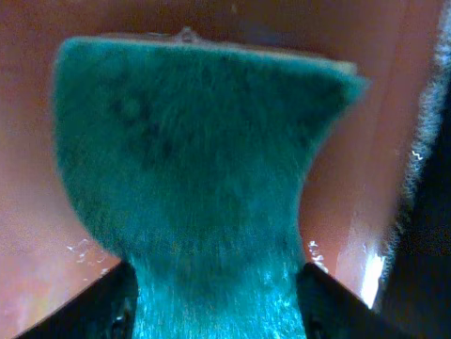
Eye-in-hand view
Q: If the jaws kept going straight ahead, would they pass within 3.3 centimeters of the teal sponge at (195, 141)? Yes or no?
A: No.
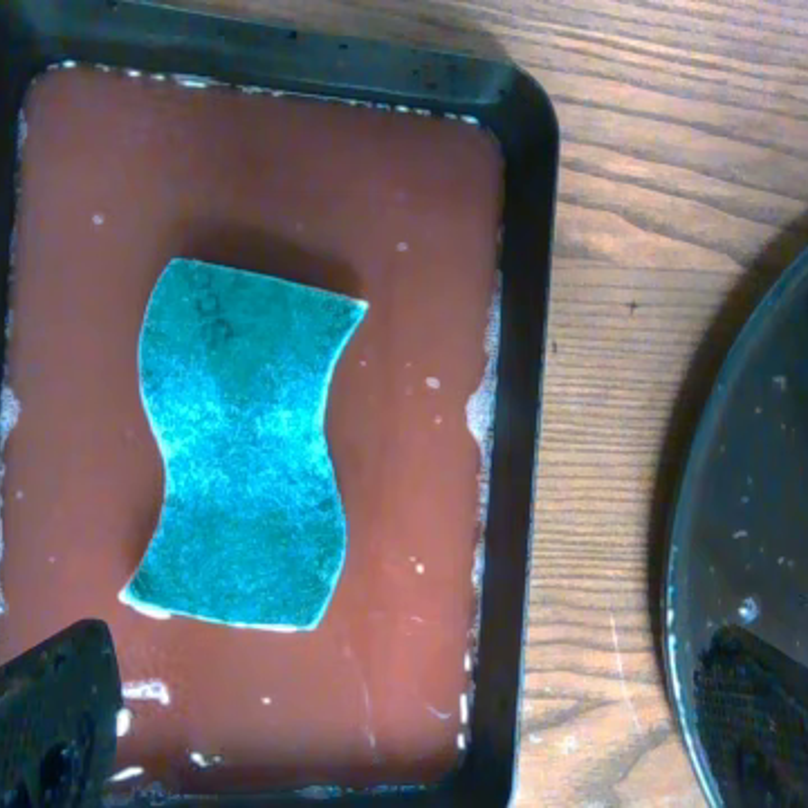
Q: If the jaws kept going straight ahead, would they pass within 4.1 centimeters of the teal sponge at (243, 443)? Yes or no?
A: No.
